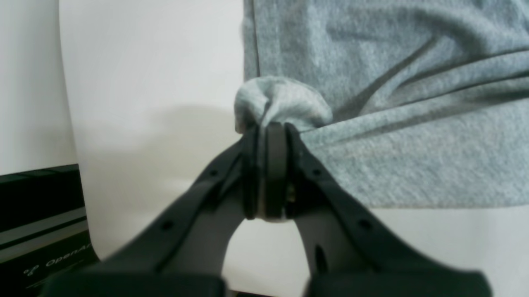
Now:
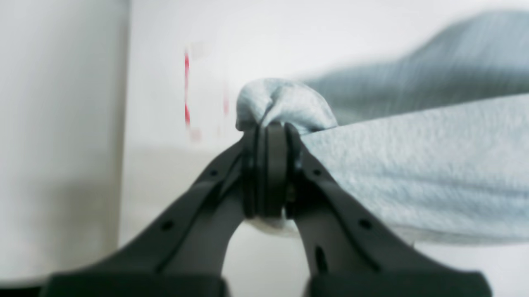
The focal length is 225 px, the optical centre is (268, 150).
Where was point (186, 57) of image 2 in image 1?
out of view
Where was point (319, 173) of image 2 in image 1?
on the gripper
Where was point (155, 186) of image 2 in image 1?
[104, 41]
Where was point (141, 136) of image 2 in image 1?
out of view
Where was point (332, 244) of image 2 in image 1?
on the gripper
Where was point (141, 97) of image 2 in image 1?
out of view
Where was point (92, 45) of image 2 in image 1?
out of view
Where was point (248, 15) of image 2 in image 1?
out of view
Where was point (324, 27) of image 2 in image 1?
out of view
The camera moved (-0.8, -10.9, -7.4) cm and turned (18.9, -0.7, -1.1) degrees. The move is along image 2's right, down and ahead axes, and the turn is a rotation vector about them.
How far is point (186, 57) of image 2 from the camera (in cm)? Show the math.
Same point in image 1: out of view, so can't triangulate
Depth ≈ 44.6 cm
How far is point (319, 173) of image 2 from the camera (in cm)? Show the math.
Same point in image 1: it moves with the camera, so can't triangulate
Depth ≈ 8.8 cm
